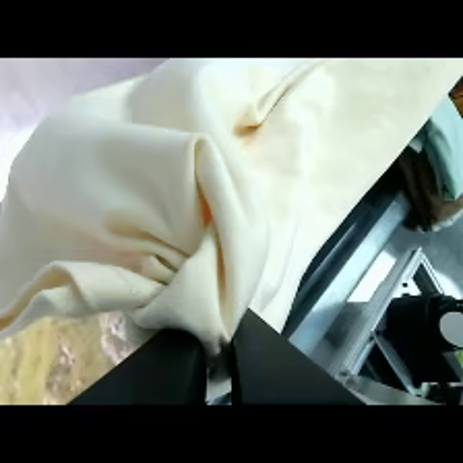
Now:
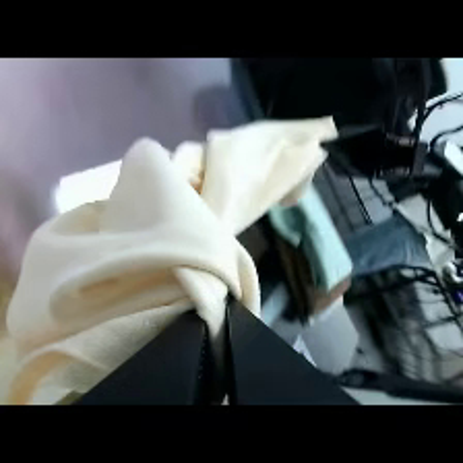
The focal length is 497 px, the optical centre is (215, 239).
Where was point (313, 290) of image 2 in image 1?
[437, 198]
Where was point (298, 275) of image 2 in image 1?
[421, 183]
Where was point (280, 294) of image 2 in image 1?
[399, 203]
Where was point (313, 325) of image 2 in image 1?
[437, 232]
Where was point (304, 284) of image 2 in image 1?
[427, 193]
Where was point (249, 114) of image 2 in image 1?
out of view
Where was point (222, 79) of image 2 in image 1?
out of view
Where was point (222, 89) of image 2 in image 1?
out of view
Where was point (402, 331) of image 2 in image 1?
out of view
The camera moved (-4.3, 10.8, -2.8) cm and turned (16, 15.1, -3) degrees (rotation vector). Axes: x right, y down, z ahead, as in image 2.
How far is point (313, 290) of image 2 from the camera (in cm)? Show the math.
In image 1: (437, 198)
Lens distortion: small
Corrected for the turn = (437, 198) rotated by (-16, -15.1, 3) degrees = (294, 344)
Parallax in y = 344 - 290 = 54 px
Pixels from centre = 344 - 239 = 105 px
Depth = (focal length * move down - pixels from centre * move ahead) / parallax = (497 * 10.8 - 105 * (-2.8)) / 54 = (5367.6 - (-294)) / 54 = 5661.6 / 54 = 104.8 cm
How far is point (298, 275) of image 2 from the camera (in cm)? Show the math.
In image 1: (421, 183)
Lens distortion: small
Corrected for the turn = (421, 183) rotated by (-16, -15.1, 3) degrees = (279, 330)
Parallax in y = 330 - 275 = 55 px
Pixels from centre = 330 - 239 = 91 px
Depth = (focal length * move down - pixels from centre * move ahead) / parallax = (497 * 10.8 - 91 * (-2.8)) / 55 = (5367.6 - (-254.8)) / 55 = 5622.4 / 55 = 102.2 cm
